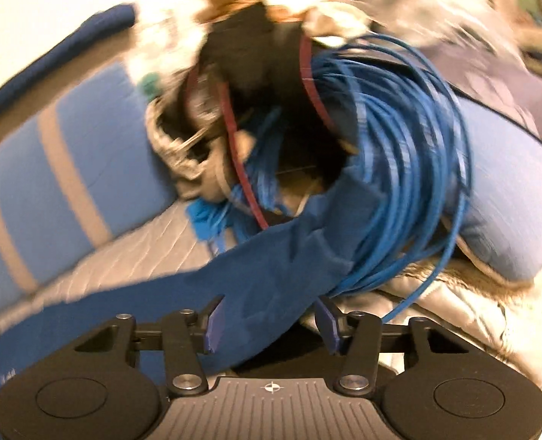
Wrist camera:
Which one is farther, camera-wise: the surface at (349, 23) or the surface at (65, 156)?
Answer:
The surface at (65, 156).
What's the range from the camera to the surface at (219, 25) in centimeters?
Answer:
Approx. 40.6 centimeters.
Which has the larger distance to the camera, the surface at (455, 131) or the surface at (134, 47)?
Answer:
The surface at (134, 47).
Let me know the depth of the surface at (63, 335). Measure in centimeters.
Answer:
Approx. 28.4 centimeters.
Camera distance of the surface at (336, 152) in centimeters?
Answer:
Approx. 28.2 centimeters.
The surface at (65, 156) from the surface at (134, 47), distance in centimeters?
Answer:
Approx. 30.1 centimeters.
Give the 3D distance separating the surface at (336, 152) and the surface at (219, 25). Measure in centimeters.
Answer:
Approx. 33.6 centimeters.
